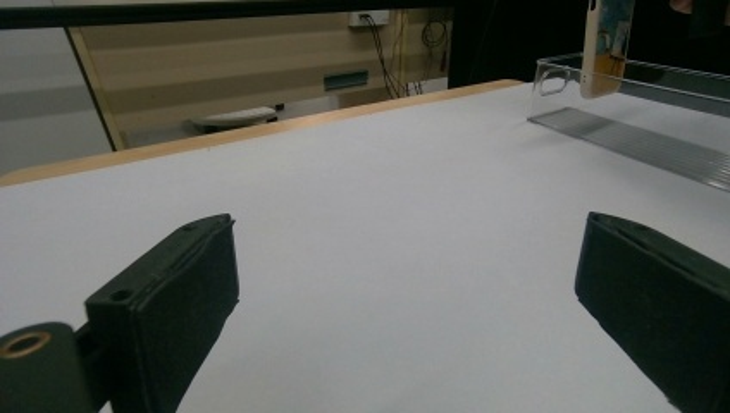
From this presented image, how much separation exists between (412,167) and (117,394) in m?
0.32

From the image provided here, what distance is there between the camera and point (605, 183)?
1.103 feet

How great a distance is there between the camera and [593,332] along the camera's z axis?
0.20 m

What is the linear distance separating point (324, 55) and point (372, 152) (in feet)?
4.11

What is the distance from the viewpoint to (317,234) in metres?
0.27

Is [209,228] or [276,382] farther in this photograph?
[276,382]

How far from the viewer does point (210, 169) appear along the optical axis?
0.36m

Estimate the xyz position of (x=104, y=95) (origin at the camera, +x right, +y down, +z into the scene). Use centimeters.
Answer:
(-84.9, -36.0, 120.2)

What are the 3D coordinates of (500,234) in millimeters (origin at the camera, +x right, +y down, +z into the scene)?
(97, 21, 271)

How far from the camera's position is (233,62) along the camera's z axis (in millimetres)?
1349

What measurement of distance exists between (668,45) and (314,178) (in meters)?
1.07

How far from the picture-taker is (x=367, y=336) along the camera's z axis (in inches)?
7.68

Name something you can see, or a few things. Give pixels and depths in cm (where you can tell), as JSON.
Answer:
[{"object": "clear plastic tray", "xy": [639, 141]}, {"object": "case", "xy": [608, 42], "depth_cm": 40.5}]

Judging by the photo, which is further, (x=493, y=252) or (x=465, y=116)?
(x=465, y=116)

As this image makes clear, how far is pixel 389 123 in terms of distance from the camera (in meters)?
0.47

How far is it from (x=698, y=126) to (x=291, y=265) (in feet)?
1.39

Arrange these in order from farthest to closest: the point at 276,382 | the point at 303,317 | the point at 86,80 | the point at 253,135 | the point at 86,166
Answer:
the point at 86,80 → the point at 253,135 → the point at 86,166 → the point at 303,317 → the point at 276,382

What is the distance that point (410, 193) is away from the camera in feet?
1.05
